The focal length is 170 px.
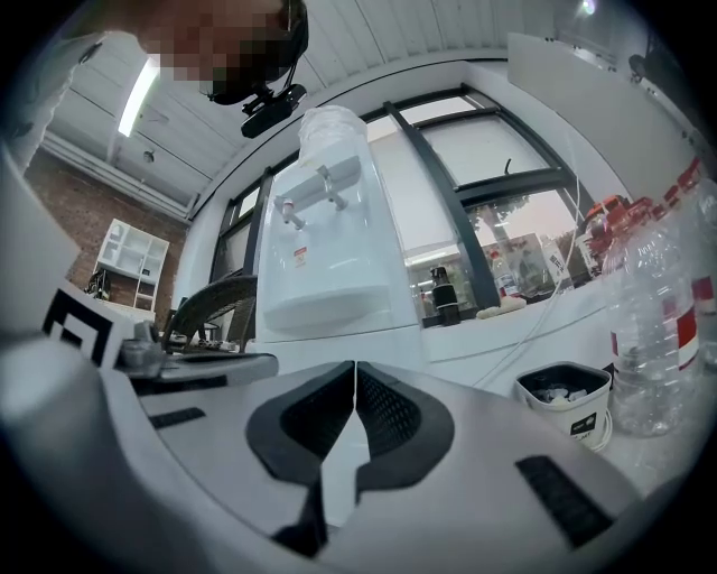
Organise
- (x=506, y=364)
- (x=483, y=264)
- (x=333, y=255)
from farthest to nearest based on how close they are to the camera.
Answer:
(x=483, y=264) → (x=506, y=364) → (x=333, y=255)

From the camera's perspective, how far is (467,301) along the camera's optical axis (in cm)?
75.6

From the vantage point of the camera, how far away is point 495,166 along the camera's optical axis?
30.36 inches

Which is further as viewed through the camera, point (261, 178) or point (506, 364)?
point (261, 178)

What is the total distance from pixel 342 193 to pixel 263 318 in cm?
30.1

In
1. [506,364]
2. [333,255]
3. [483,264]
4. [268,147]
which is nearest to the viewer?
[333,255]

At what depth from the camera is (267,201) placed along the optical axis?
1717 millimetres

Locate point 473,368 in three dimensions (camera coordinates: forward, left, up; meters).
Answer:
(0.386, -0.314, -0.241)

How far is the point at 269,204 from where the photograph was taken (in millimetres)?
393

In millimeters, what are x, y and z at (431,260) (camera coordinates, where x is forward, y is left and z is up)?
(900, -403, 117)

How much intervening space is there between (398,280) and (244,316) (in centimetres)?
61.1

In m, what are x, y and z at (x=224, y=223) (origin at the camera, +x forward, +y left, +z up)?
(1.995, 1.977, 0.842)

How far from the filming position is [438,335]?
46.5 centimetres

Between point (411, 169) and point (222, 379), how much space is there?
1.34 meters

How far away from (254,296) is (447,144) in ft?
4.98

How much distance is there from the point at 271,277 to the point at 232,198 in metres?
2.91

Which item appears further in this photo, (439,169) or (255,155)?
(255,155)

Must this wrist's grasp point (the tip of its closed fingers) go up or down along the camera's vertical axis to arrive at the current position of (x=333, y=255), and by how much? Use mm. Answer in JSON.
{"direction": "up", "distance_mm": 100}

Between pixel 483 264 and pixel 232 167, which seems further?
pixel 232 167

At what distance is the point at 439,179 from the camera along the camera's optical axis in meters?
0.85

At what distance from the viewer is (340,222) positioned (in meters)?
0.32

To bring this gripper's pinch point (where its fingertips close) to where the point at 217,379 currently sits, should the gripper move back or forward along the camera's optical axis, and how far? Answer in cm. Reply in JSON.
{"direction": "back", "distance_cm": 1.9}

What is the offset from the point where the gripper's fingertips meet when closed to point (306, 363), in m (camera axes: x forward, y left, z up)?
(0.130, 0.076, -0.073)

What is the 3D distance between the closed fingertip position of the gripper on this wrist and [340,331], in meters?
0.12

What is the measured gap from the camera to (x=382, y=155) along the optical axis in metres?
1.17

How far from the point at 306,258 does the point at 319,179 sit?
0.612 feet

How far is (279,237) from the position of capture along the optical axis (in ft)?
1.20
